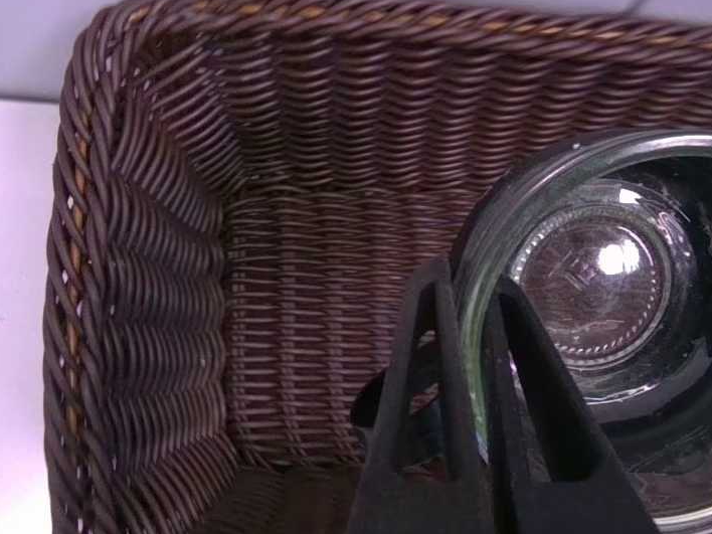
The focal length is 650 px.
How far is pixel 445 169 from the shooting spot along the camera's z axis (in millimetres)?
300

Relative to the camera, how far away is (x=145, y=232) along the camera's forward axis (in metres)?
0.231

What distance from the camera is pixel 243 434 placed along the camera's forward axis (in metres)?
0.281

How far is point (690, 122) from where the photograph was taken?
270 mm

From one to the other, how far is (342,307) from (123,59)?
0.448ft

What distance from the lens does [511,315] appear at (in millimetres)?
100

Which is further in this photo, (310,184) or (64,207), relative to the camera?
(310,184)

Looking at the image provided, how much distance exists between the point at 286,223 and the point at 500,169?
0.335 feet

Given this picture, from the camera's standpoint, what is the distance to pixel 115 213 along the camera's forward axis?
0.692 ft

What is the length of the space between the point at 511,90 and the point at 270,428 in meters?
0.172

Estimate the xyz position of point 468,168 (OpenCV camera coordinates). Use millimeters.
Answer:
(52, -45, 298)

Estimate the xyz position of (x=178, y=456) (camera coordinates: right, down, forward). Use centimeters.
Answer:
(-6.3, 6.8, 23.5)

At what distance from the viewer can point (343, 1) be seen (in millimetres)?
224

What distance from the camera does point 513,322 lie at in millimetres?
98

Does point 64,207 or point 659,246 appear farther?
point 64,207

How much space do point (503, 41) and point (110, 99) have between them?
130 mm

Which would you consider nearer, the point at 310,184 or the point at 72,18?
the point at 72,18
